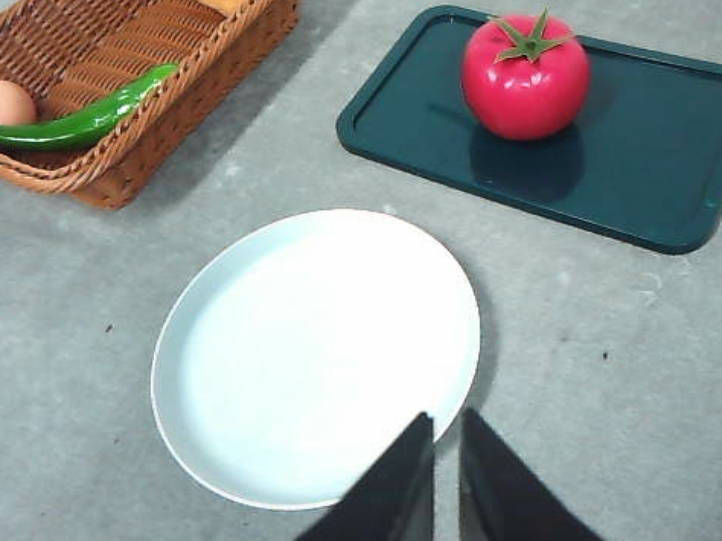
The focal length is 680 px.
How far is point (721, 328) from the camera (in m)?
0.38
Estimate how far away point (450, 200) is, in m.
0.45
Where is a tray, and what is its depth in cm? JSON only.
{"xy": [660, 182], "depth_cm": 43.5}
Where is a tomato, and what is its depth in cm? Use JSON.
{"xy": [524, 76], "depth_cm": 42.3}
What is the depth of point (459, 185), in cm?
45.3
